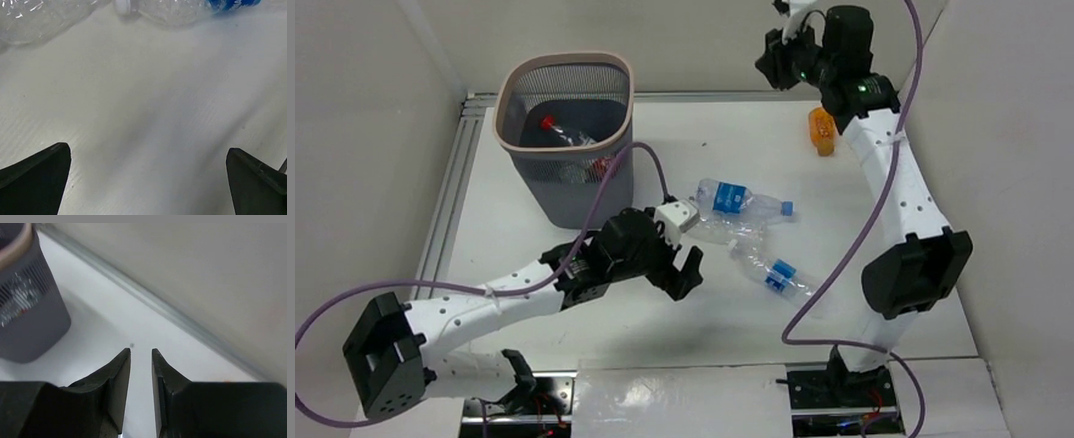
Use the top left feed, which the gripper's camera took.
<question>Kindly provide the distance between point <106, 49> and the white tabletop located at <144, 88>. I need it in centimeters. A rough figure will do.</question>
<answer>about 6 cm</answer>
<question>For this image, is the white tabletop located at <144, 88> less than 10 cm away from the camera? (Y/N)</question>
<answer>N</answer>
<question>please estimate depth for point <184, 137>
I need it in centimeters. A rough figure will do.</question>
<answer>about 30 cm</answer>
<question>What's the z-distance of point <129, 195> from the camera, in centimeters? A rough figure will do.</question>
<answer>about 28 cm</answer>
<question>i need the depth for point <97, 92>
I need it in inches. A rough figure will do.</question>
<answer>about 12 in</answer>
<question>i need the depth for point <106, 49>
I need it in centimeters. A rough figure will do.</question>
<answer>about 30 cm</answer>
